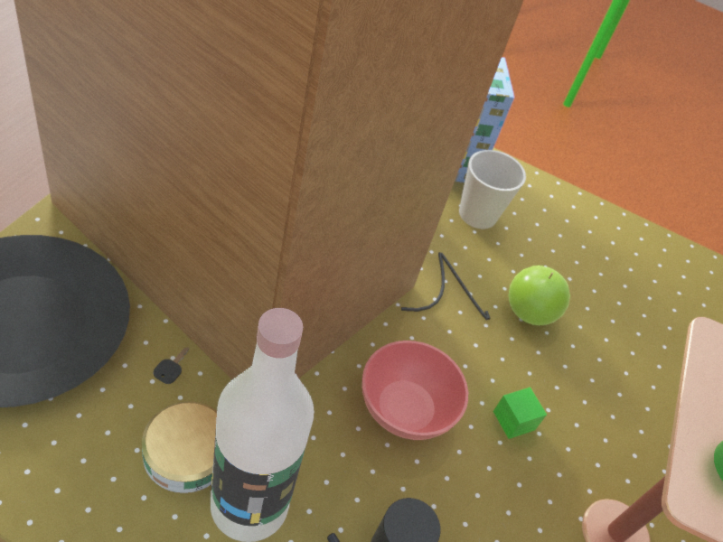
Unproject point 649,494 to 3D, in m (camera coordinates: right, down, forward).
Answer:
(0.272, 0.211, 0.702)

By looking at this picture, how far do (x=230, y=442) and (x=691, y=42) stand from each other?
3.000 m

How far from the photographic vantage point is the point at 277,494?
634mm

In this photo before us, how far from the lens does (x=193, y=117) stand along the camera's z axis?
597 millimetres

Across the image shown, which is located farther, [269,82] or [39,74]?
[39,74]

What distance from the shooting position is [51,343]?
2.606 feet

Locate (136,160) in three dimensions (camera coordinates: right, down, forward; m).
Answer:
(-0.214, -0.105, 0.706)

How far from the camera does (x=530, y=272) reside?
2.987ft

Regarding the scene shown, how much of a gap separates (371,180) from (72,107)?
0.327 m

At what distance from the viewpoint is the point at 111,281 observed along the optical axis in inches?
33.20

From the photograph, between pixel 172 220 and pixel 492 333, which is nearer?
pixel 172 220

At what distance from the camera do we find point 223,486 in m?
0.633

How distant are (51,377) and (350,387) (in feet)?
1.028

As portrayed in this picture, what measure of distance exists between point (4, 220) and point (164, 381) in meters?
0.727

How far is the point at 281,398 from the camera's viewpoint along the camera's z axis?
1.784ft

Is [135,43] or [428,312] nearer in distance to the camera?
[135,43]

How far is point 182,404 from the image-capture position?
743 mm
